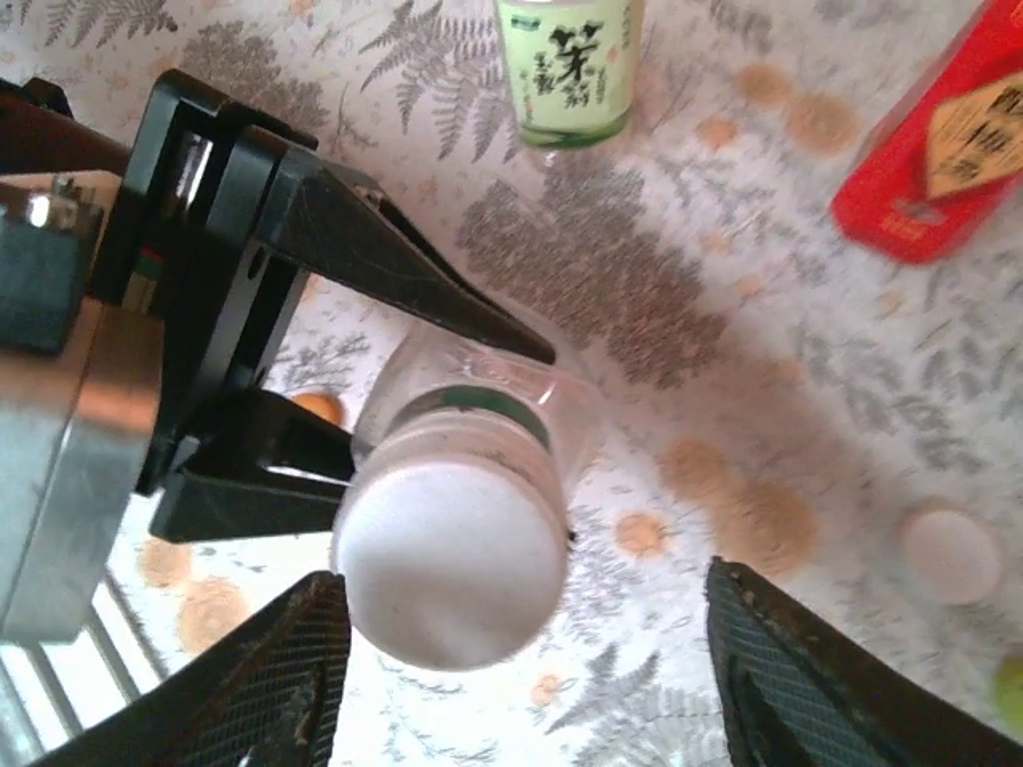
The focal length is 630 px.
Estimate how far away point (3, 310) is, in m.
0.074
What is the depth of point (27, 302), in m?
0.075
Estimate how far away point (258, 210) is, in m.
0.125
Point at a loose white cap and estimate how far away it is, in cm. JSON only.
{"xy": [950, 550], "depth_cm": 26.5}
